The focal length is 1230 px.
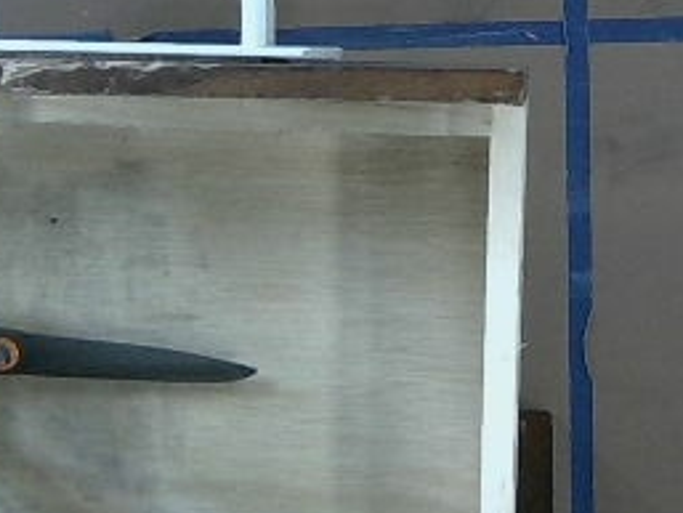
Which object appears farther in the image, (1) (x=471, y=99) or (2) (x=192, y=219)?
(2) (x=192, y=219)

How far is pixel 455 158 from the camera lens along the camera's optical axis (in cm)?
39.2

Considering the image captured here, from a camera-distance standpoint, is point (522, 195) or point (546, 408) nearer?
point (522, 195)

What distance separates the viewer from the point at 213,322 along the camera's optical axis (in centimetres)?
41.3

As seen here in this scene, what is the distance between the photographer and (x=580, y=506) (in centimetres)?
54.3

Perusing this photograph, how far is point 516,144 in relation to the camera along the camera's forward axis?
339 mm

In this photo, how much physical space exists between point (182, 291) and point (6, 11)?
7.09 inches

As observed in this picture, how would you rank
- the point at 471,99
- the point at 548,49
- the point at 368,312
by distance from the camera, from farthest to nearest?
the point at 548,49 → the point at 368,312 → the point at 471,99

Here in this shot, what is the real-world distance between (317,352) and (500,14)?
165mm

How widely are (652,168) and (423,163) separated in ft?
0.468

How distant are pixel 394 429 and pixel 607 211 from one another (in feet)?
0.489

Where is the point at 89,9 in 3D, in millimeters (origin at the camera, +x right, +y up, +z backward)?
(-103, 102, -518)

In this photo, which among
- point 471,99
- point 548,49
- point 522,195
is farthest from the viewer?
point 548,49

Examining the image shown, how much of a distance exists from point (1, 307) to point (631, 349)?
9.85 inches

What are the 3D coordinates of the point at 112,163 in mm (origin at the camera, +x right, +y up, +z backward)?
(-73, 31, -410)

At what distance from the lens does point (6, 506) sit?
43.9 cm

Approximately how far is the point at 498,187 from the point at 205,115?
0.274 feet

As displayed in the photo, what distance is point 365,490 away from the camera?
1.365ft

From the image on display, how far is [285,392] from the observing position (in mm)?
414

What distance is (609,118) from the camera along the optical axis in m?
0.491

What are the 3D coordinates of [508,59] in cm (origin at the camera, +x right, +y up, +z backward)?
(6.7, 7.9, -49.2)

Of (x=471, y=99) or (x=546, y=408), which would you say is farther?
(x=546, y=408)

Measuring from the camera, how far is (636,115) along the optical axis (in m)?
0.489
